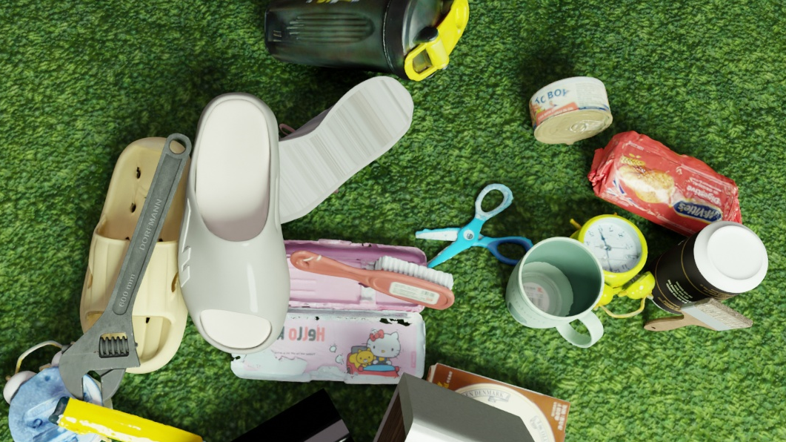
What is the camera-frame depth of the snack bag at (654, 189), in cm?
75.1
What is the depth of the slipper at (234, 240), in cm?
66.3
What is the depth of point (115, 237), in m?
0.668
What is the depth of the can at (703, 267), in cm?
69.9
